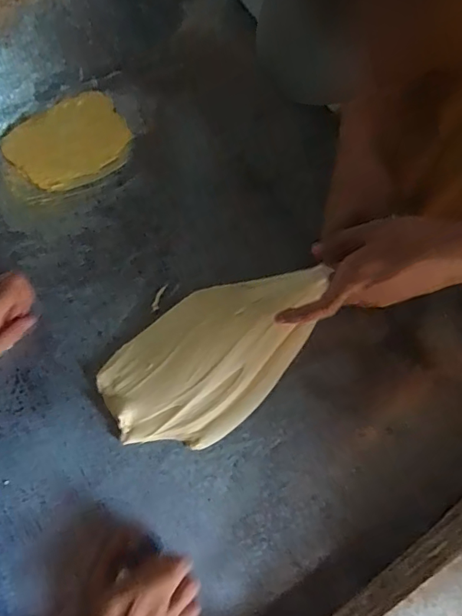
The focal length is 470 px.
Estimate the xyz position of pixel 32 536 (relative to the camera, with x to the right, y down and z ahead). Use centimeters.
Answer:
(-20.2, 23.3, 42.1)

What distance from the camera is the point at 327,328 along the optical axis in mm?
557

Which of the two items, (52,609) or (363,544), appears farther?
(363,544)

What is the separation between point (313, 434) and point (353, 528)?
9.9 centimetres

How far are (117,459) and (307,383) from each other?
22.2 centimetres

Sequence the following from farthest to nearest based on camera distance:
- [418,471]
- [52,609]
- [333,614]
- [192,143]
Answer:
[192,143], [418,471], [333,614], [52,609]

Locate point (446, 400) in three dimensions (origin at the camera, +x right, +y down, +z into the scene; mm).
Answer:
(227, 110, 574)

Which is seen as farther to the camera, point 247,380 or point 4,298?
point 247,380

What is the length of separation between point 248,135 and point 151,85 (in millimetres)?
136

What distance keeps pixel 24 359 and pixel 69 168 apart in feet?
0.757

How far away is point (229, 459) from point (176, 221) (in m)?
0.276

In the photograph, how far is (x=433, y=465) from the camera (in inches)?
21.13

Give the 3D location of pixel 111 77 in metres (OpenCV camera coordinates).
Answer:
(-0.156, -0.281, 0.590)

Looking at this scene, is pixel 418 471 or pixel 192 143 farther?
pixel 192 143

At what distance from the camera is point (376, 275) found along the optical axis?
1.577 feet

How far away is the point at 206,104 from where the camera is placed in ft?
1.999

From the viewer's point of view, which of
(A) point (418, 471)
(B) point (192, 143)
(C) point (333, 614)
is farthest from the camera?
(B) point (192, 143)

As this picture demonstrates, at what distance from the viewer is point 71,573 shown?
423 mm

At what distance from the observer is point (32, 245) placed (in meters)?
0.507

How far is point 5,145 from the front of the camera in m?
0.522

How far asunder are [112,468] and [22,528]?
109mm

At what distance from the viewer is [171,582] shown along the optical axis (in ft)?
1.322

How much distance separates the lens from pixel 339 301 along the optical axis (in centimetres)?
49.1
